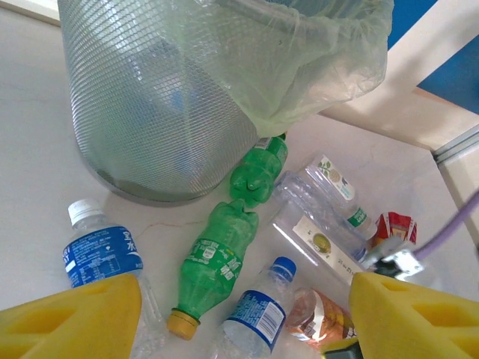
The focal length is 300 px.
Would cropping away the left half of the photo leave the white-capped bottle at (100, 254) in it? no
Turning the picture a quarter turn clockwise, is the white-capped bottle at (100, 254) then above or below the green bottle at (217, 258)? above
